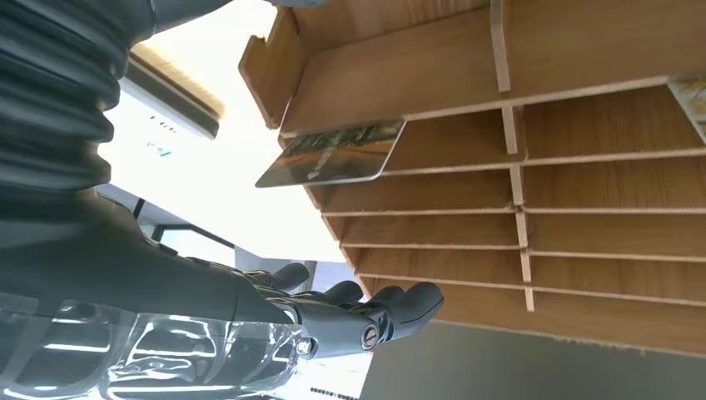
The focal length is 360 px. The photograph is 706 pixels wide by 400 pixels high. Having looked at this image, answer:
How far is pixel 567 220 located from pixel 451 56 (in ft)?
0.302

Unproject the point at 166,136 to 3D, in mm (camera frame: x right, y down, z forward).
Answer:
(-159, -58, 304)

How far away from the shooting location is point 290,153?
15.4 cm

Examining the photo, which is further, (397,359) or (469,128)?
(397,359)

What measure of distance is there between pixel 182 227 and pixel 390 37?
3402 mm

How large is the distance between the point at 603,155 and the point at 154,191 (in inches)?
21.15

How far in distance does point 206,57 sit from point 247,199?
25.4 cm

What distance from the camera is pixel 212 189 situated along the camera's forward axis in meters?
0.470

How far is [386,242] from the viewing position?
199 mm

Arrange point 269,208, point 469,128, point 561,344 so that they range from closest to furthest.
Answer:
point 469,128, point 561,344, point 269,208

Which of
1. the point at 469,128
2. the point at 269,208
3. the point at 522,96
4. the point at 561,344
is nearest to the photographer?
the point at 522,96

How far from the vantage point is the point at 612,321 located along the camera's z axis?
18.0cm

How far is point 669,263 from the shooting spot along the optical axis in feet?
0.526

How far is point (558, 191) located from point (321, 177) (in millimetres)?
99

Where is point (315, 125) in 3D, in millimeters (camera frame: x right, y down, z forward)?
(-16, -35, 160)

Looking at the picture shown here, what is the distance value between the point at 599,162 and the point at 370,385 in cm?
25.1

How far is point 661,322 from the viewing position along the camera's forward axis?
17.3 centimetres

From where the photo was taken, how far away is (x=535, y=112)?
0.477ft

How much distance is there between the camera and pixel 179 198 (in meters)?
0.523

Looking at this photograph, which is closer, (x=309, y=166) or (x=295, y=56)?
(x=309, y=166)

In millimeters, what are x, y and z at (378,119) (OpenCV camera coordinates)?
(10, -34, 145)

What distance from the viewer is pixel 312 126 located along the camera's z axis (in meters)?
0.161

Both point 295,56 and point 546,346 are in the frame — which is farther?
point 546,346
